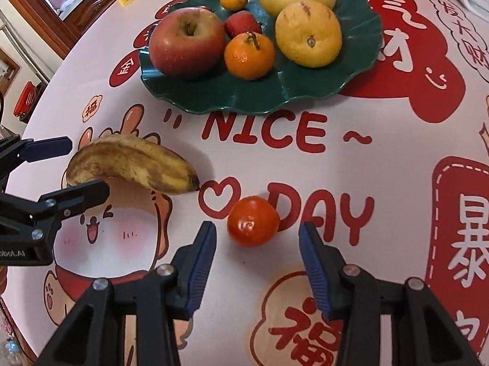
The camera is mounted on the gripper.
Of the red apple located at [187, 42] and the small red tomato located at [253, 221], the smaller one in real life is the small red tomato.
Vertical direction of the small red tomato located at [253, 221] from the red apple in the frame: down
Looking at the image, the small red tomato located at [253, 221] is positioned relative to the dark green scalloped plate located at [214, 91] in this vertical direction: down.
